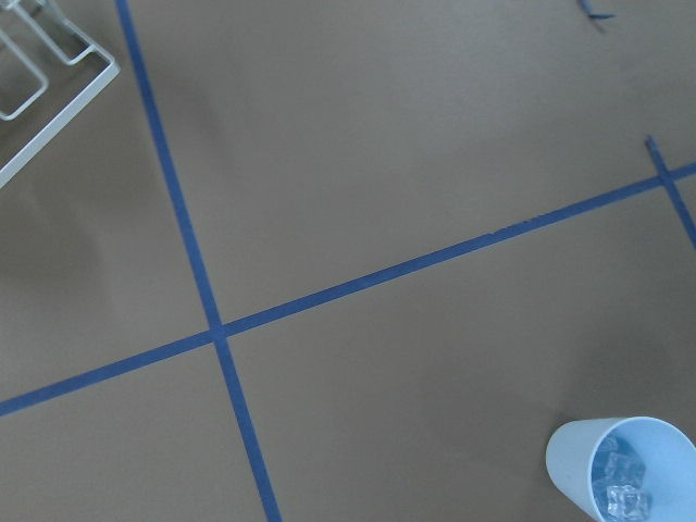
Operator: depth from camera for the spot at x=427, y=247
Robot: 415 mm
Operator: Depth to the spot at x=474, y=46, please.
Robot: 456 mm
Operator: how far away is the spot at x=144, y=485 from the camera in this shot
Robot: 366 mm
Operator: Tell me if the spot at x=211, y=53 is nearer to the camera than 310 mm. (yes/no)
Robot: no
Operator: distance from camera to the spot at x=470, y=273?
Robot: 413 mm
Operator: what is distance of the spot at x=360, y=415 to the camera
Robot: 385 mm
